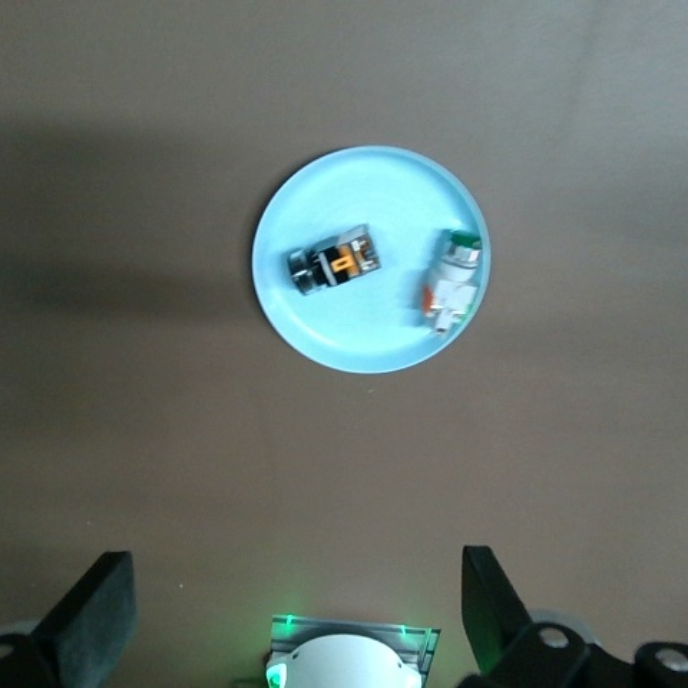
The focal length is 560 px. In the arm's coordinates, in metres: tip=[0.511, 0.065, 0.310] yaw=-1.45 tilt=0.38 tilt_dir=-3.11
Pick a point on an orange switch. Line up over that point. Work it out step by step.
Orange switch: pixel (338, 264)
Going straight down, the gripper lands at: (334, 262)
Error right in the image ~ 0.004 m
Error up in the image ~ -0.001 m
Image right, in the arm's axes = (cos(yaw), sin(yaw)) = (cos(-1.45), sin(-1.45)) = (0.121, -0.993)
Image up, in the arm's axes = (-sin(yaw), cos(yaw)) = (0.993, 0.121)
Move = error right * image right + error up * image up = 0.004 * (0.121, -0.993) + (-0.001) * (0.993, 0.121) = (-0.001, -0.004) m
Target = tip + move = (0.511, 0.065) + (-0.001, -0.004) = (0.510, 0.061) m
Length of the move = sqrt((-0.001)**2 + (-0.004)**2) = 0.004 m
Already lined up (within 0.02 m)? 0.004 < 0.02, so yes
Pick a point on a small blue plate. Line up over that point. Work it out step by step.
Small blue plate: pixel (347, 337)
Going straight down, the gripper lands at: (334, 262)
Error right in the image ~ 0.009 m
Error up in the image ~ -0.077 m
Image right, in the arm's axes = (cos(yaw), sin(yaw)) = (cos(-1.45), sin(-1.45)) = (0.121, -0.993)
Image up, in the arm's axes = (-sin(yaw), cos(yaw)) = (0.993, 0.121)
Move = error right * image right + error up * image up = 0.009 * (0.121, -0.993) + (-0.077) * (0.993, 0.121) = (-0.075, -0.018) m
Target = tip + move = (0.511, 0.065) + (-0.075, -0.018) = (0.436, 0.047) m
Length of the move = sqrt((-0.075)**2 + (-0.018)**2) = 0.077 m
Already lined up (within 0.02 m)? 0.077 >= 0.02, so no
